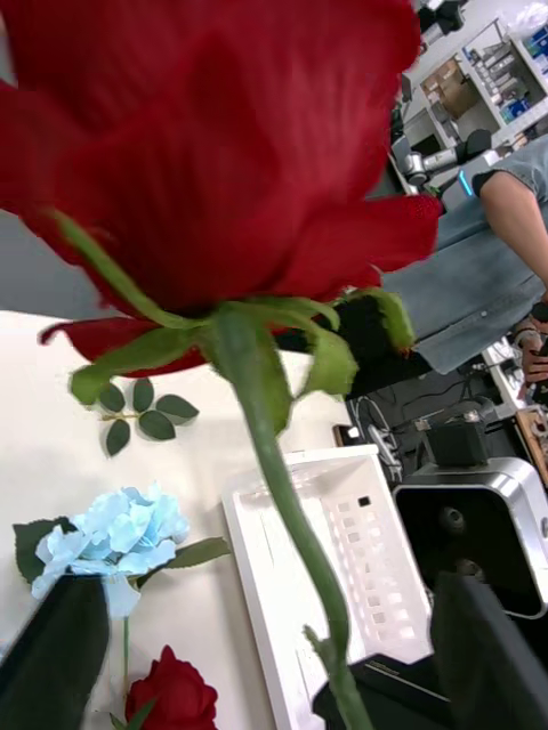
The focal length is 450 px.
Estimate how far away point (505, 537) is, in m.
0.135
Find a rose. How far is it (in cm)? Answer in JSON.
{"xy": [179, 696], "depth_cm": 39.2}
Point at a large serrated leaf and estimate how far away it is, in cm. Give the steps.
Pixel: (119, 435)
Edges: (118, 420), (118, 452)
Size in the image = 452 - 420 = 32 px
Physical size ≈ 3.7 cm
Depth = focal length * physical size / size in the image = 450 * 3.7 / 32 = 52.0 cm
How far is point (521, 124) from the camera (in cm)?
489.3
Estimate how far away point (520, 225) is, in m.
0.867
